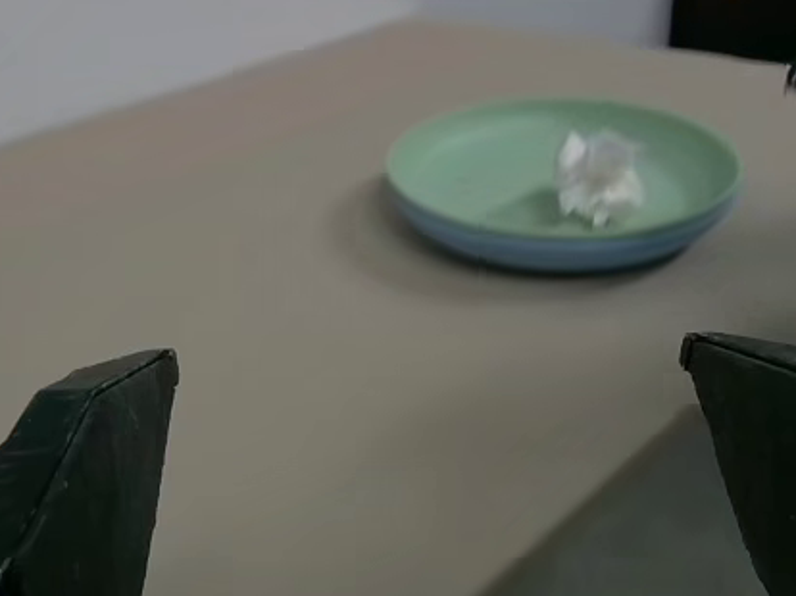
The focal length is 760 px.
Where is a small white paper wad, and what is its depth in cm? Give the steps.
Pixel: (597, 175)
Edge pixels: (556, 181), (638, 176)
Apparent span = √((638 − 556)² + (181 − 176)²) = 82 px
Actual span ≈ 4.3 cm
Distance = focal length × actual span ÷ apparent span = 760 × 4.3 ÷ 82 = 39.9 cm
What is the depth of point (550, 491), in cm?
23.6
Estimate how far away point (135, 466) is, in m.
0.09
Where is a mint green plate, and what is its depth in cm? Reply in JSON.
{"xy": [510, 175], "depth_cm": 43.1}
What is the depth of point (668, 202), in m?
0.39
